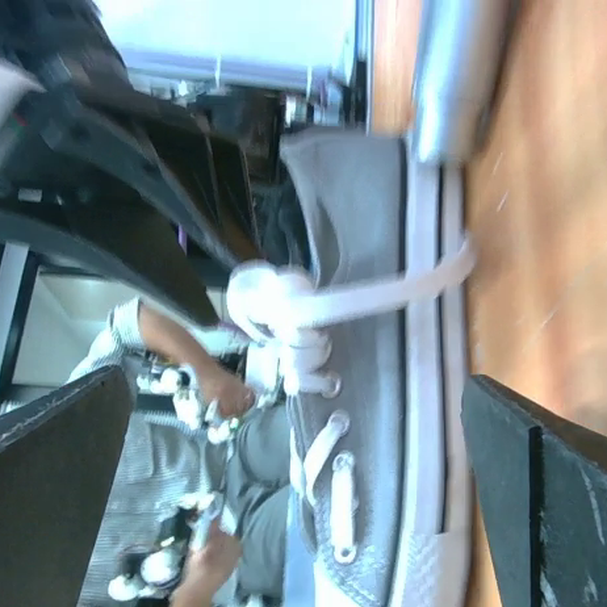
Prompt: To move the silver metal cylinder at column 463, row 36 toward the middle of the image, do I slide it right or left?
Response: Left.

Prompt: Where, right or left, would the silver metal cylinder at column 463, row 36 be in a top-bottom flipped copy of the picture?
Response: Right.

